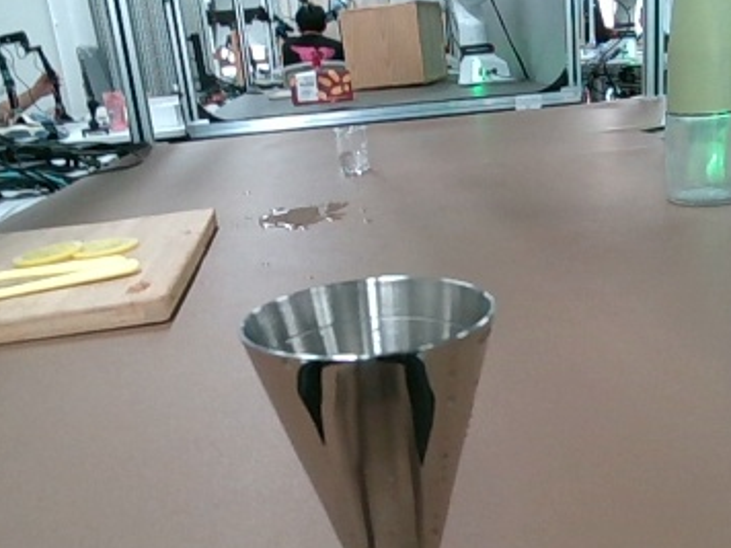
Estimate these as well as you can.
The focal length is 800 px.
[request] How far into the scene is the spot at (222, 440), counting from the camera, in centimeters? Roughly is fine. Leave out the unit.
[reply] 36
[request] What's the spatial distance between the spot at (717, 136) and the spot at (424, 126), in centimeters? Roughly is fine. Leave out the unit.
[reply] 101
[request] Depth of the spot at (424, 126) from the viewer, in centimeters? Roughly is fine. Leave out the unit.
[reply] 168
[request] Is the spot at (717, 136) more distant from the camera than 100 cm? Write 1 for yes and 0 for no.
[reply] 0
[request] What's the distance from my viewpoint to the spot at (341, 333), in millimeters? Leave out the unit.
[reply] 167
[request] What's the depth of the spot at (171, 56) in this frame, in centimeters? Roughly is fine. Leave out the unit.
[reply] 243
